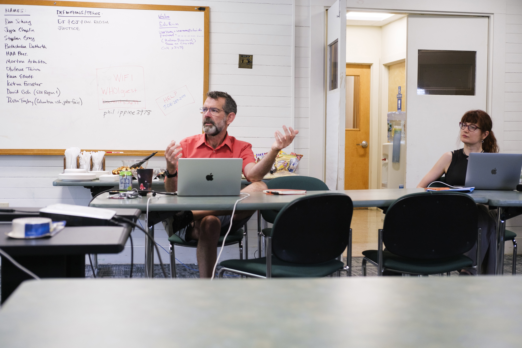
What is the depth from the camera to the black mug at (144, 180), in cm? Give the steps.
Opposite edges: (144, 168), (144, 195)
Real size parallel to the image plane ≈ 14.5 cm
Size in pixels = 195 - 168 = 27 px
Focal length ≈ 430 px
Distance from the camera = focal length · real size / size in pixels = 430 · 14.5 / 27 = 230.9 cm
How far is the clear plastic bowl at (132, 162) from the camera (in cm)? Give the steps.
Opposite edges: (122, 162), (147, 164)
Real size parallel to the image plane ≈ 17.2 cm
Size in pixels = √((147 - 122)² + (164 - 162)²) = 25 px
Distance from the camera = focal length · real size / size in pixels = 430 · 17.2 / 25 = 295.8 cm
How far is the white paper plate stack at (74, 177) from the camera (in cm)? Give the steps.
Opposite edges: (58, 177), (96, 176)
Real size parallel to the image plane ≈ 26.5 cm
Size in pixels = √((96 - 58)² + (177 - 176)²) = 38 px
Distance from the camera = focal length · real size / size in pixels = 430 · 26.5 / 38 = 299.9 cm
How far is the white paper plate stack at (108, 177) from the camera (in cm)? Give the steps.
Opposite edges: (98, 177), (119, 178)
Real size parallel to the image plane ≈ 15.4 cm
Size in pixels = √((119 - 98)² + (178 - 177)²) = 21 px
Distance from the camera = focal length · real size / size in pixels = 430 · 15.4 / 21 = 315.3 cm
